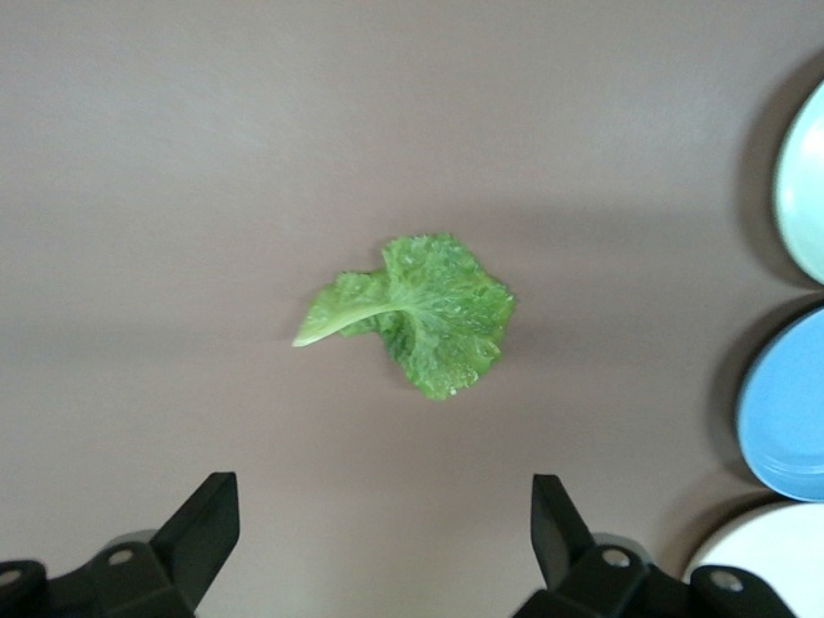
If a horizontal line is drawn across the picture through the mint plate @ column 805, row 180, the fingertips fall below it.
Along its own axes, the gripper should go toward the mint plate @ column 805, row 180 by 12.3 inches right and 5.8 inches up.
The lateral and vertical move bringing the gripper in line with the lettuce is 0.9 inches right and 1.8 inches up.
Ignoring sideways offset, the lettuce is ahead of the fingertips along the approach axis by 9.2 inches.
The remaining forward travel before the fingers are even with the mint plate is 9.2 inches.
